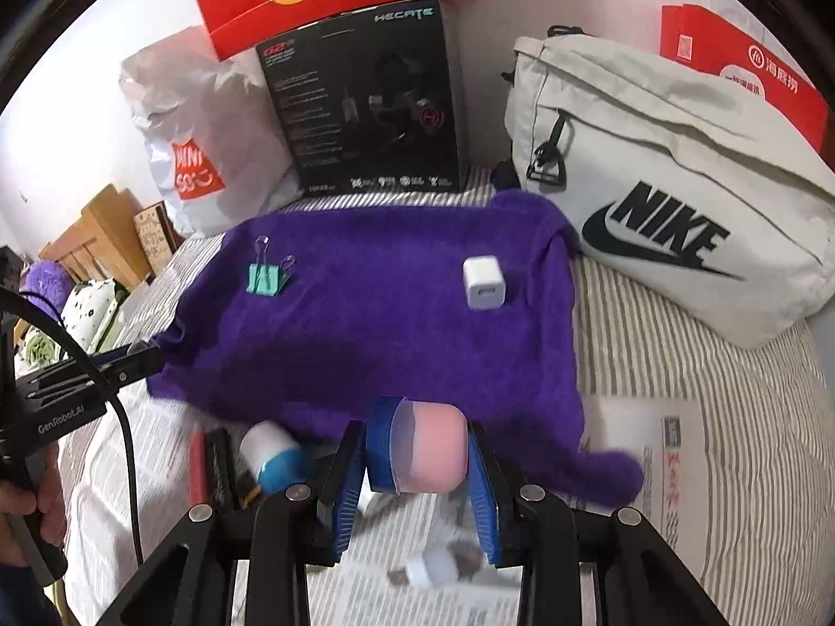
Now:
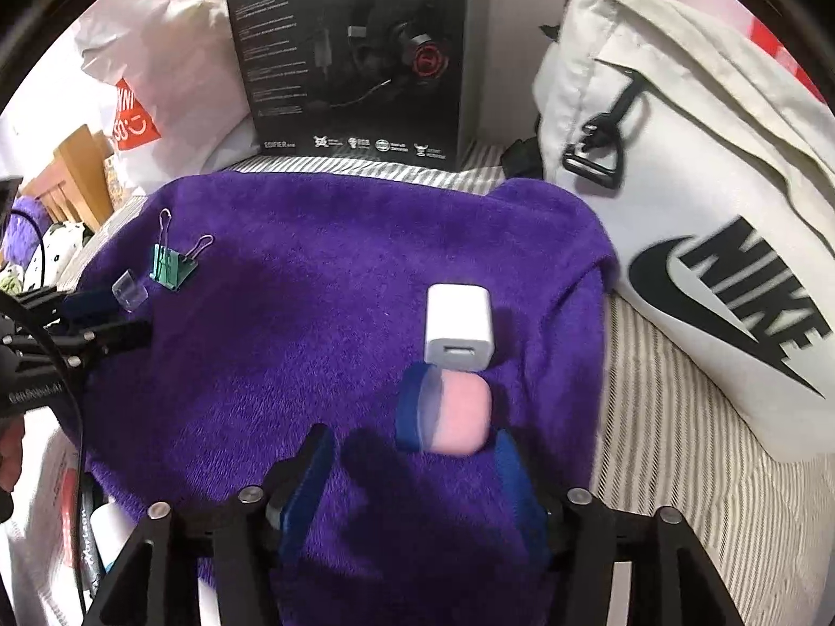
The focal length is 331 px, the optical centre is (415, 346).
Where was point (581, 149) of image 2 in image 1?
[537, 165]
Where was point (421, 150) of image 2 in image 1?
[434, 180]
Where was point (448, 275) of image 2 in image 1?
[471, 254]
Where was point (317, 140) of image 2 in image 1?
[353, 182]
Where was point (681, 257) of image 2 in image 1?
[611, 216]
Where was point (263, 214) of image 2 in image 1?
[333, 237]
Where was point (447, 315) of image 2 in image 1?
[477, 273]
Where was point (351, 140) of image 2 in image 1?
[381, 180]
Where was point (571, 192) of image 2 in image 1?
[538, 194]
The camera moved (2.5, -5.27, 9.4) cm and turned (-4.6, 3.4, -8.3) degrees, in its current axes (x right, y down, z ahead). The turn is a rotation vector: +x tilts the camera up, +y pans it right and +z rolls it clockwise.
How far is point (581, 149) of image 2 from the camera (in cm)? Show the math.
Same point in image 1: (537, 165)
Lens distortion: too large to triangulate
Depth by eye ≈ 12.9 cm
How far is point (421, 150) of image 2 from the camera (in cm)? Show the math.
Same point in image 1: (434, 180)
Lens distortion: too large to triangulate
Depth by eye ≈ 24.1 cm
